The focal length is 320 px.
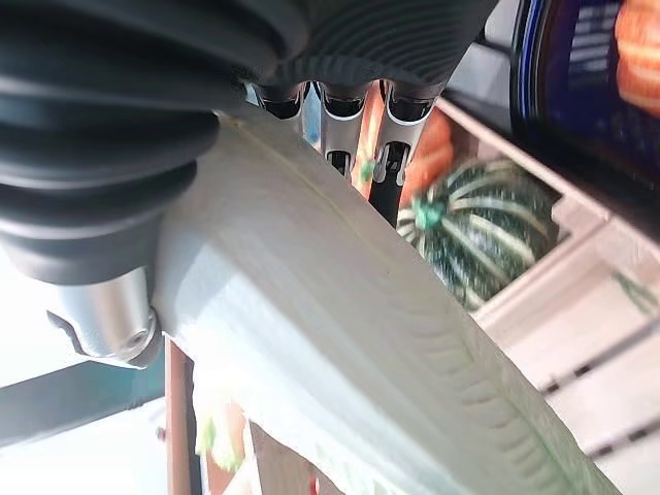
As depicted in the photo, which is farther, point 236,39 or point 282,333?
point 282,333

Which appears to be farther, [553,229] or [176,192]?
[553,229]

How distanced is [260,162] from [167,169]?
0.026 m

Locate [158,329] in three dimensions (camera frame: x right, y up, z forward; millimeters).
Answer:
(-41, -18, 87)

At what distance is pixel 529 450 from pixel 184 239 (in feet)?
0.398

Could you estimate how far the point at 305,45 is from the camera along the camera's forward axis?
6.5cm

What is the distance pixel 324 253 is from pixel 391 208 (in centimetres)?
7.1

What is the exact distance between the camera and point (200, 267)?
78mm

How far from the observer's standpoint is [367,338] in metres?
0.083

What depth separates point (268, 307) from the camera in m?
0.077

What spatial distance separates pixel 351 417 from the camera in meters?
0.084

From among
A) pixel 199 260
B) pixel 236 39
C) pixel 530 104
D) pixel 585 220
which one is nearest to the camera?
pixel 236 39

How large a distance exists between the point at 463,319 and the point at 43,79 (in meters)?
0.108

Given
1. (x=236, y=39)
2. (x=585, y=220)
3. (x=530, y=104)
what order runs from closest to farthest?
(x=236, y=39)
(x=585, y=220)
(x=530, y=104)

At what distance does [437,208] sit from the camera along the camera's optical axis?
0.463 metres

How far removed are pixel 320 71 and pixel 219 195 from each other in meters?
0.037

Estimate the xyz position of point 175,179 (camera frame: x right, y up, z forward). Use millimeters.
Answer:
(-26, 16, 64)

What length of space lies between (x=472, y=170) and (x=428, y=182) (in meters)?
0.065

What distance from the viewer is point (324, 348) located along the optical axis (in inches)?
3.11

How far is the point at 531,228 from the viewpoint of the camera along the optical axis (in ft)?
1.188

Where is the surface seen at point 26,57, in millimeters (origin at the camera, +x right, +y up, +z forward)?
(-35, 25, 40)

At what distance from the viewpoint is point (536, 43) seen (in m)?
0.399
